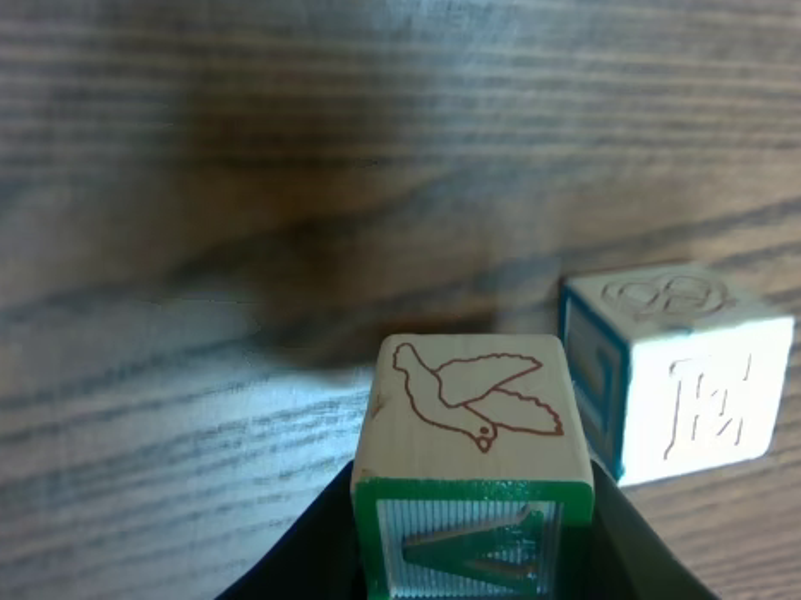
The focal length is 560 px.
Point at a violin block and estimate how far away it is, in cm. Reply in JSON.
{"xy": [470, 477], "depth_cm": 7.0}
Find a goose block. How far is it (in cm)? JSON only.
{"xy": [676, 342], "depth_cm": 8.9}
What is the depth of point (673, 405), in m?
0.093
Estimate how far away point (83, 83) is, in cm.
8.3
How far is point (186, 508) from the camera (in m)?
0.114
